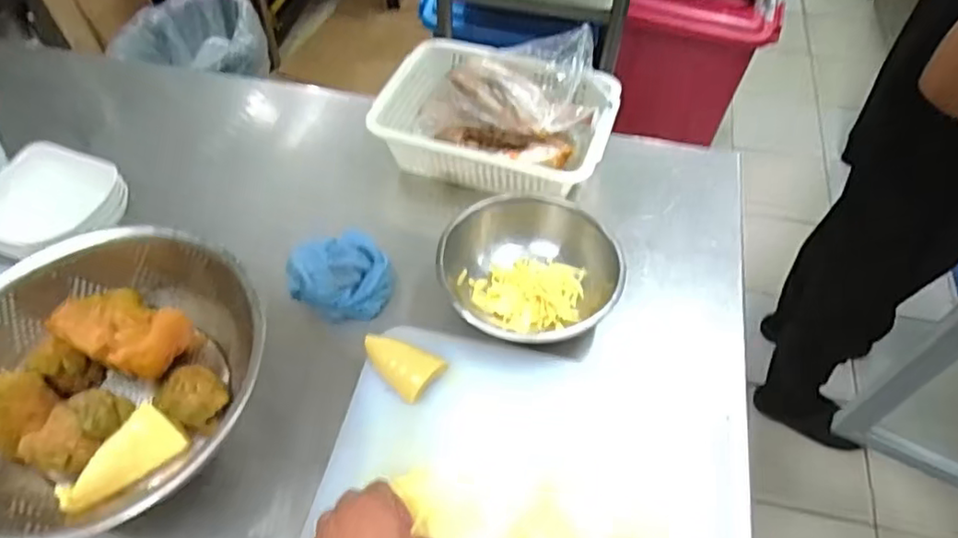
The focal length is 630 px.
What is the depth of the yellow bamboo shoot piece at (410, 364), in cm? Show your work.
Edges: (366, 334), (426, 388)
Real size: about 8.7 cm
Size in pixels = sqrt((426 - 366)^2 + (388 - 334)^2) = 81 px
Depth = focal length * real size / size in pixels = 630 * 8.7 / 81 = 67.7 cm
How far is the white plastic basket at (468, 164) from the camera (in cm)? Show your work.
Edges: (374, 98), (605, 148)
Real size: about 33.4 cm
Size in pixels = sqrt((605 - 374)^2 + (148 - 98)^2) = 236 px
Depth = focal length * real size / size in pixels = 630 * 33.4 / 236 = 89.2 cm
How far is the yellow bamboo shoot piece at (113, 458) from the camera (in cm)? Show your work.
Edges: (65, 513), (166, 416)
Real size: about 12.3 cm
Size in pixels = sqrt((166 - 65)^2 + (513 - 416)^2) = 140 px
Depth = focal length * real size / size in pixels = 630 * 12.3 / 140 = 55.4 cm
